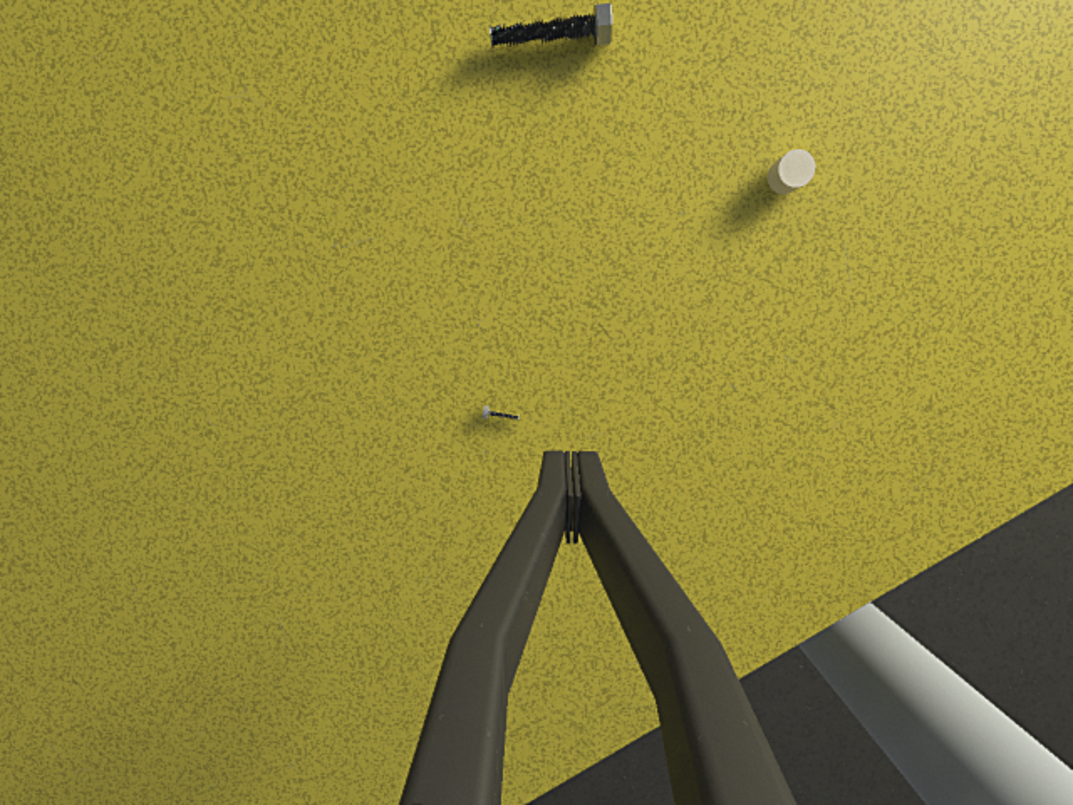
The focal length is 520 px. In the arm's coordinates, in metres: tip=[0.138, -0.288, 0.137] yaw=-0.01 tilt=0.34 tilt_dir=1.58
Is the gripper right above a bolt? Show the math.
Bolt: at (495, 413)
Where the gripper would land: (561, 425)
Offset right in the image ≈ -0.035 m
Offset up in the image ≈ 0.007 m
Image right, in the arm's axes = (cos(yaw), sin(yaw)) = (cos(-0.01), sin(-0.01)) = (1.000, -0.010)
Image up, in the arm's axes = (-sin(yaw), cos(yaw)) = (0.010, 1.000)
Move = offset right × image right + offset up × image up = -0.035 × (1.000, -0.010) + 0.007 × (0.010, 1.000) = (-0.035, 0.007) m
Target = tip + move = (0.138, -0.288) + (-0.035, 0.007) = (0.103, -0.281) m
Length of the move = √((-0.035)² + 0.007²) = 0.036 m
Lined up (within 0.02 m)? 0.036 ≥ 0.02, so no
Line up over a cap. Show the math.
Cap: at (792, 171)
Where the gripper would land: (561, 425)
Offset right in the image ≈ 0.107 m
Offset up in the image ≈ 0.128 m
Image right, in the arm's axes = (cos(yaw), sin(yaw)) = (cos(-0.01), sin(-0.01)) = (1.000, -0.010)
Image up, in the arm's axes = (-sin(yaw), cos(yaw)) = (0.010, 1.000)
Move = offset right × image right + offset up × image up = 0.107 × (1.000, -0.010) + 0.128 × (0.010, 1.000) = (0.108, 0.127) m
Target = tip + move = (0.138, -0.288) + (0.108, 0.127) = (0.246, -0.161) m
Length of the move = √(0.108² + 0.127²) = 0.167 m
Lined up before the move (within 0.02 m)? 0.167 ≥ 0.02, so no
